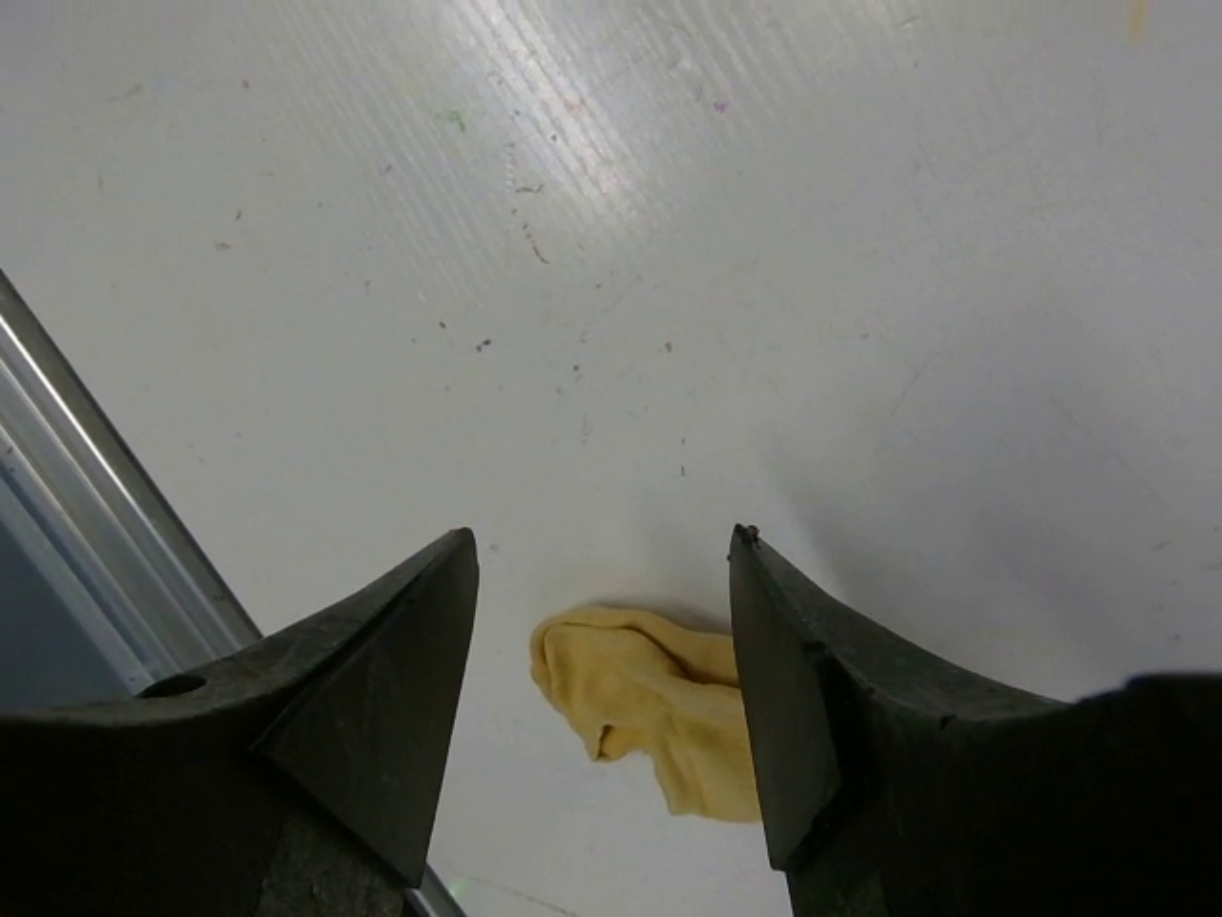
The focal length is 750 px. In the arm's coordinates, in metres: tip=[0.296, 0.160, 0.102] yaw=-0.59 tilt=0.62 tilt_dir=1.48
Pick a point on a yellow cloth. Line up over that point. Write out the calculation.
Yellow cloth: pixel (638, 682)
Spot straight below the gripper: (708, 422)
Offset right in the image ≈ -0.017 m
Offset up in the image ≈ -0.088 m
Image right, in the arm's axes = (cos(yaw), sin(yaw)) = (cos(-0.59), sin(-0.59)) = (0.831, -0.556)
Image up, in the arm's axes = (-sin(yaw), cos(yaw)) = (0.556, 0.831)
Move = offset right × image right + offset up × image up = -0.017 × (0.831, -0.556) + (-0.088) × (0.556, 0.831) = (-0.063, -0.064) m
Goal = tip + move = (0.296, 0.160) + (-0.063, -0.064) = (0.233, 0.096) m
Length of the move = √((-0.063)² + (-0.064)²) = 0.090 m
Lined up before the move (within 0.02 m)? 0.090 ≥ 0.02, so no
